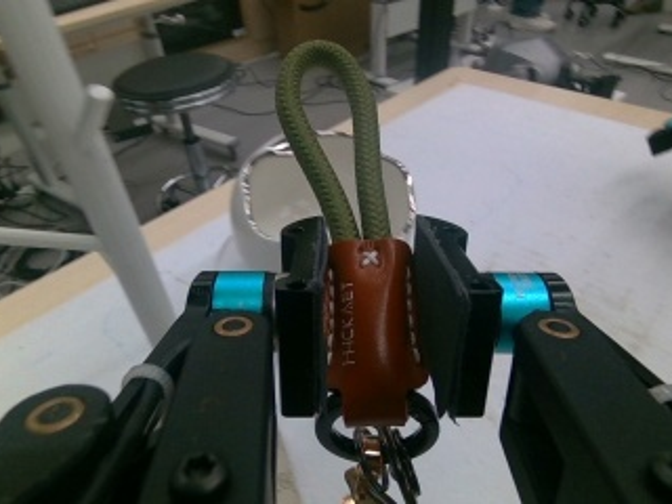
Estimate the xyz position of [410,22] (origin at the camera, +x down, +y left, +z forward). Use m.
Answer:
(-1.284, -0.415, 2.540)

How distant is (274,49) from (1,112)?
1.558m

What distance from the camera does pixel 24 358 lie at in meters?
0.333

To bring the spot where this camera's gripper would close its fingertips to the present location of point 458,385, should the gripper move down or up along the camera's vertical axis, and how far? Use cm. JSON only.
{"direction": "down", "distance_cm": 1.7}

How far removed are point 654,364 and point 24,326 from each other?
46.8 cm

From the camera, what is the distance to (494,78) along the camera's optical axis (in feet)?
2.486

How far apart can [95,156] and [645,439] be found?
20.1 centimetres

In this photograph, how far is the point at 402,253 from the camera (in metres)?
0.107

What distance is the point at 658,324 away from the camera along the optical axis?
0.336 meters

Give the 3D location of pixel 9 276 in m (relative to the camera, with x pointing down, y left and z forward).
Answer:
(0.072, 0.971, 1.332)

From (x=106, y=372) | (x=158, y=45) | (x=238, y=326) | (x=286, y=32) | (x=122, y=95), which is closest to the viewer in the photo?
(x=238, y=326)

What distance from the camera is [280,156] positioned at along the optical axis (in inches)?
12.45

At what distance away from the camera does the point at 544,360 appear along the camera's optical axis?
0.066 metres

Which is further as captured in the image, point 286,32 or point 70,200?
point 286,32

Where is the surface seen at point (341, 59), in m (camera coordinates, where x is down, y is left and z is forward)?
(-0.056, -0.001, 0.132)

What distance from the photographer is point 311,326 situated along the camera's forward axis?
8.2 centimetres

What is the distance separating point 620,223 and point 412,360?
16.50 inches

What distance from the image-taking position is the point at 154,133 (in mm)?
2032

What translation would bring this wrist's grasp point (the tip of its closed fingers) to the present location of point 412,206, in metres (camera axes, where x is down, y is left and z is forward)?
(-0.040, -0.048, 0.220)

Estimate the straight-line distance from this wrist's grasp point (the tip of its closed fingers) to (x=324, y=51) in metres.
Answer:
0.069

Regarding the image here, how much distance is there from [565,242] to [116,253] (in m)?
0.368

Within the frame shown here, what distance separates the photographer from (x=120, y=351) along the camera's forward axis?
0.335 meters

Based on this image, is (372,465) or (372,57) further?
(372,57)

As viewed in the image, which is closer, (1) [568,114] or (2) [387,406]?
(2) [387,406]

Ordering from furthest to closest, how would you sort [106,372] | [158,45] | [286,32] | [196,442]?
[286,32] > [158,45] > [106,372] > [196,442]

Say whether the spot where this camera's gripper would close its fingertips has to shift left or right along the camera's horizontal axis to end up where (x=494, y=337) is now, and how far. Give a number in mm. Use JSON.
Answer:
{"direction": "right", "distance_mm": 20}

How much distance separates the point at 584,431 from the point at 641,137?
630mm
